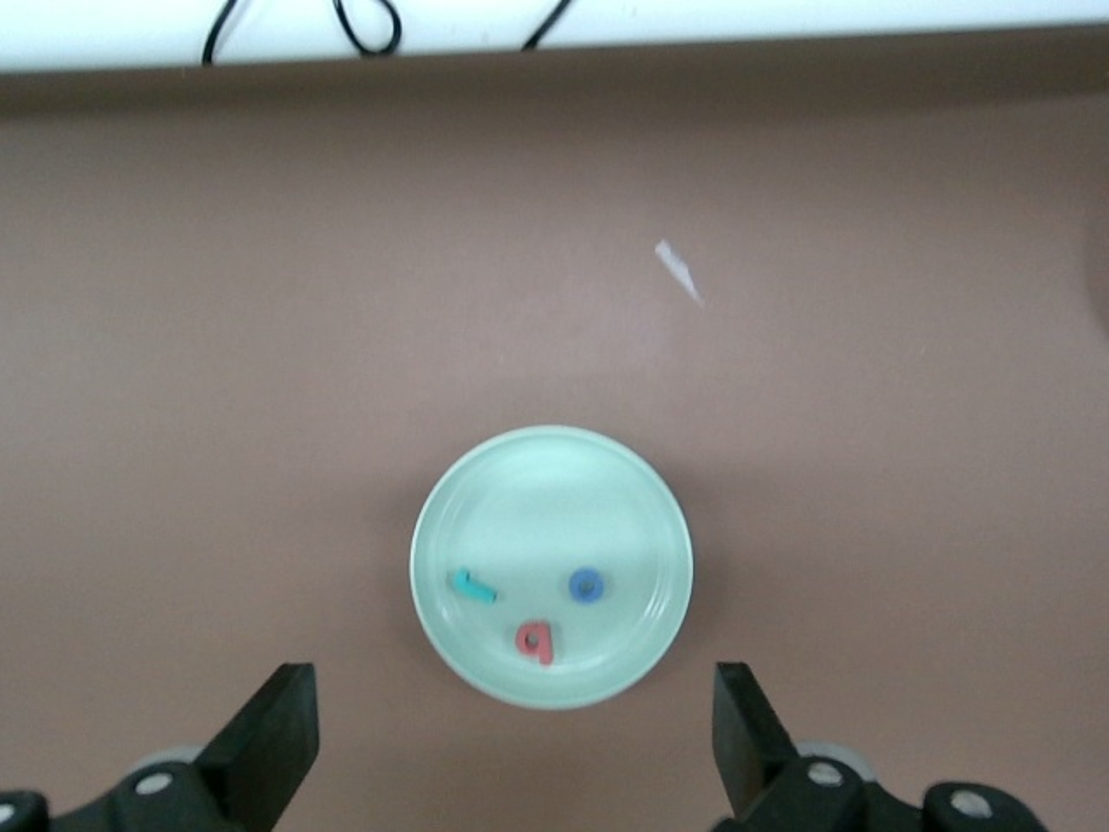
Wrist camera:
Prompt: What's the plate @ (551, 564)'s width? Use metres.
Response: 0.196

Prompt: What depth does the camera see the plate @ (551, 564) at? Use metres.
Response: 0.490

